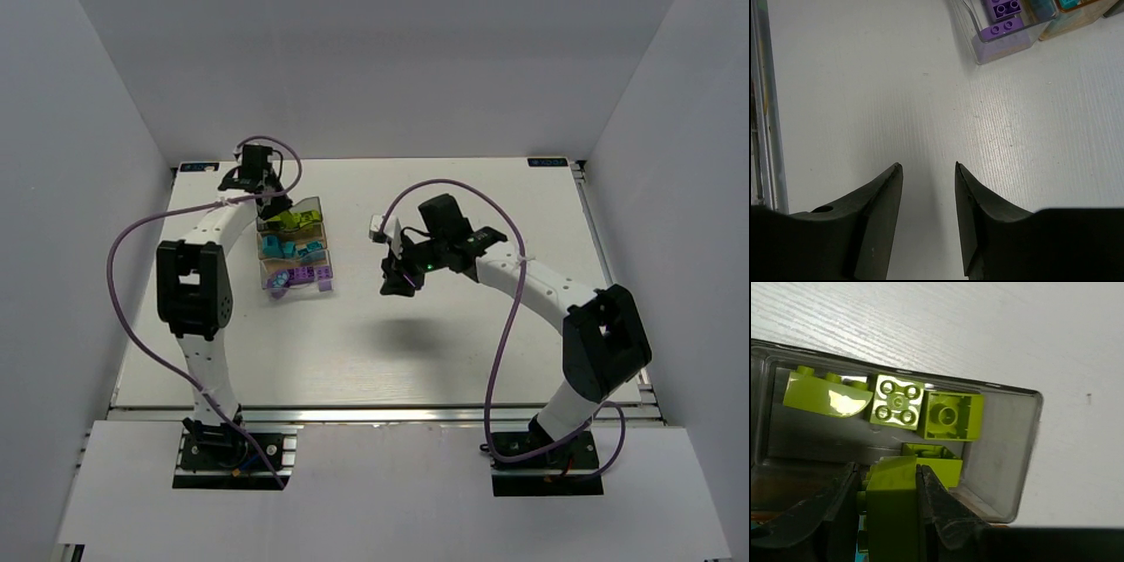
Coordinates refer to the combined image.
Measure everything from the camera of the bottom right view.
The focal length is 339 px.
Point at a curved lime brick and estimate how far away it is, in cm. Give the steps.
Position in the image: (826, 394)
Edge pixels: (788, 384), (868, 402)
Size in pixels = √((868 - 788)² + (402 - 384)²) = 82 px
True size ≈ 4.5 cm
Distance = focal length × true size / size in pixels = 339 × 4.5 / 82 = 18.6 cm
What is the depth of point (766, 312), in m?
0.205
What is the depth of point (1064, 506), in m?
0.293
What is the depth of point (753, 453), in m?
0.202
